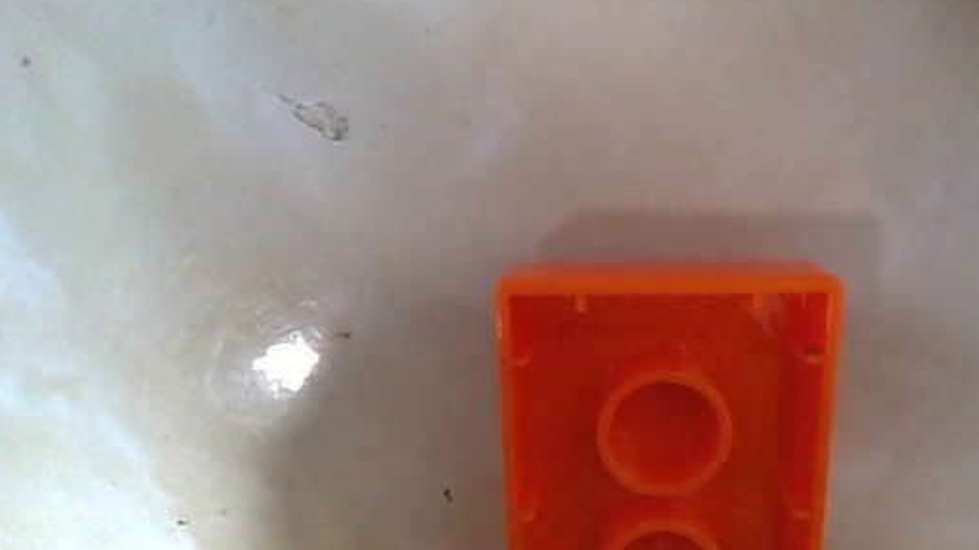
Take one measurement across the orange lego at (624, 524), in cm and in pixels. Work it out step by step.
True size ≈ 3.1 cm
Edge pixels: (508, 524), (820, 524)
Size in pixels = 820 - 508 = 312 px
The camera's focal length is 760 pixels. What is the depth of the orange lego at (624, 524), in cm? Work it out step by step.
Depth = focal length · true size / size in pixels = 760 · 3.1 / 312 = 7.6 cm
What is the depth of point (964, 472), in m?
0.088
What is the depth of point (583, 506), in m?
0.081
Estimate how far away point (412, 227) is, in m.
0.081
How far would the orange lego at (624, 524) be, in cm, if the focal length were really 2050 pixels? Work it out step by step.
Depth = focal length · true size / size in pixels = 2050 · 3.1 / 312 = 20.4 cm
